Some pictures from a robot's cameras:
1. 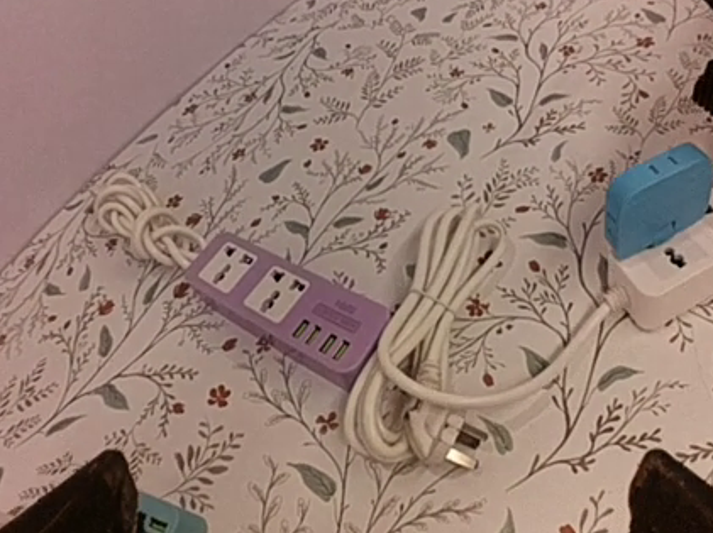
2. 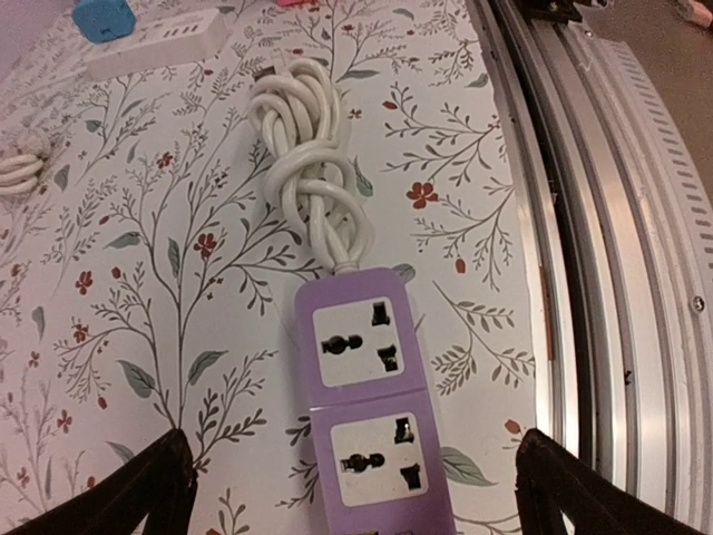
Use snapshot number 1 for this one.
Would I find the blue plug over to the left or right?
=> right
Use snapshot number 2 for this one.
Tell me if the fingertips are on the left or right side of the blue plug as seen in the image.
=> right
